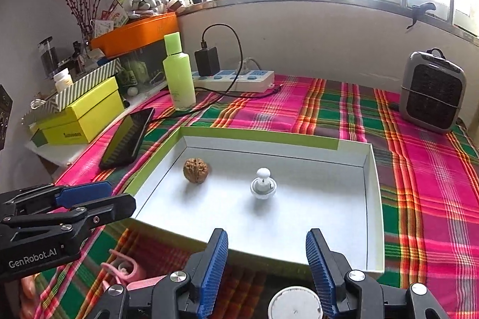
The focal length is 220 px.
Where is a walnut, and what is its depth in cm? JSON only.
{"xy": [196, 170], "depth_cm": 22.5}
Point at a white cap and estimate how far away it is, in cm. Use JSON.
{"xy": [294, 310], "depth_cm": 11.6}
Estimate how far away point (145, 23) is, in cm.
38.3
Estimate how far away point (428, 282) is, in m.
0.137
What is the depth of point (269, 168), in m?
0.250
